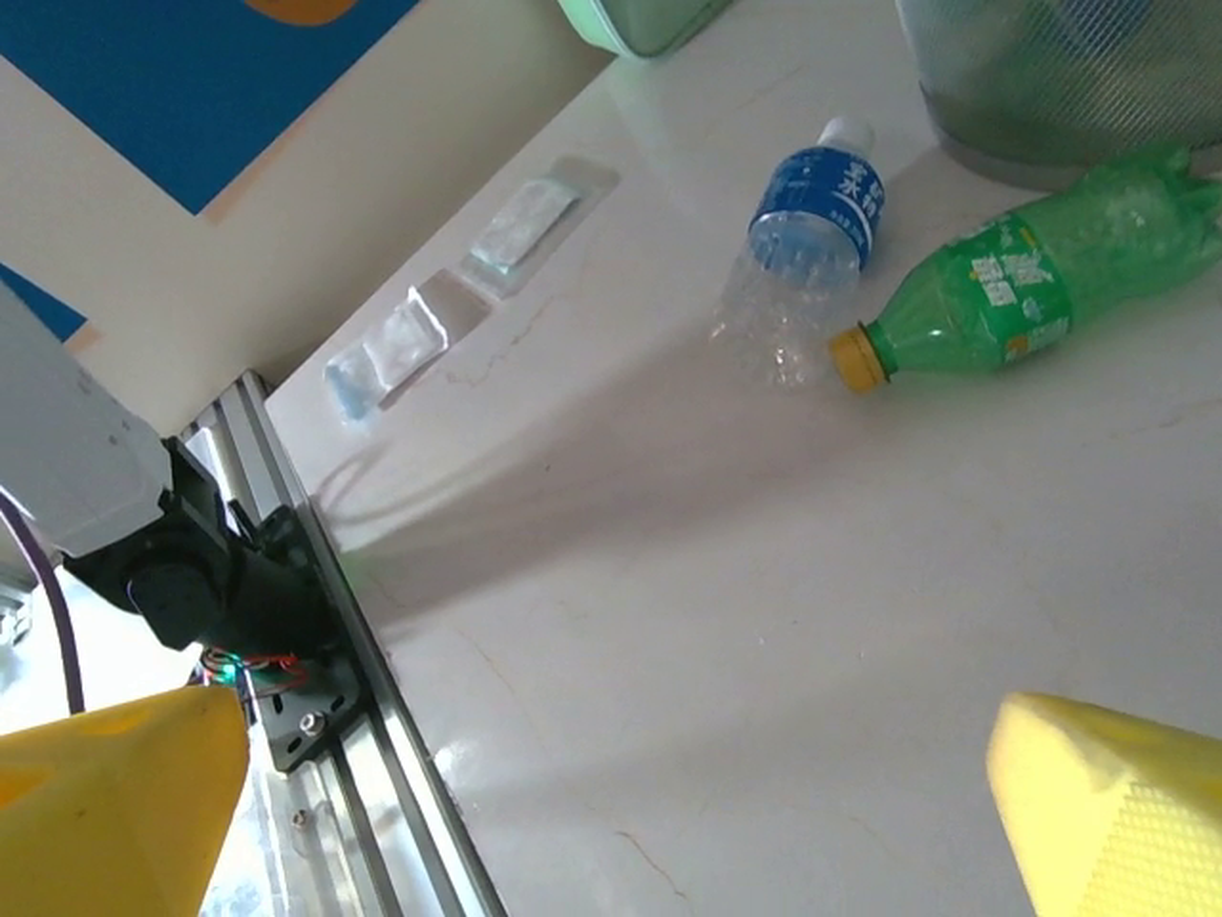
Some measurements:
Does the width of the blue-capped bottle @ <787, 297> exceed 40 mm? Answer yes or no. Answer: Yes.
Given the green bottle @ <1003, 291> and the blue-capped bottle @ <787, 297>, return the one farther from the camera. Answer: The blue-capped bottle.
Quick question, how long is the blue-capped bottle @ <787, 297>? Roughly is fine. Answer: 156 mm.
